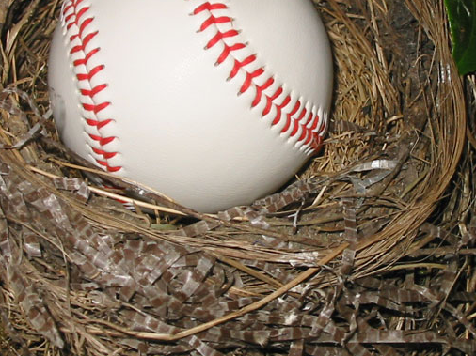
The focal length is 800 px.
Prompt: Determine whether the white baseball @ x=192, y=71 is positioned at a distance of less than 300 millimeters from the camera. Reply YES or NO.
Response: YES

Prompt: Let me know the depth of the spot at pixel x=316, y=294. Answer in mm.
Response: approx. 201 millimeters

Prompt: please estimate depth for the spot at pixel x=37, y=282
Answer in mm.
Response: approx. 195 millimeters

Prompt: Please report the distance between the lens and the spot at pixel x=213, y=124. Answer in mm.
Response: approx. 206 millimeters

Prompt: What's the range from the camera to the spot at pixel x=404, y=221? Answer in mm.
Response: approx. 208 millimeters

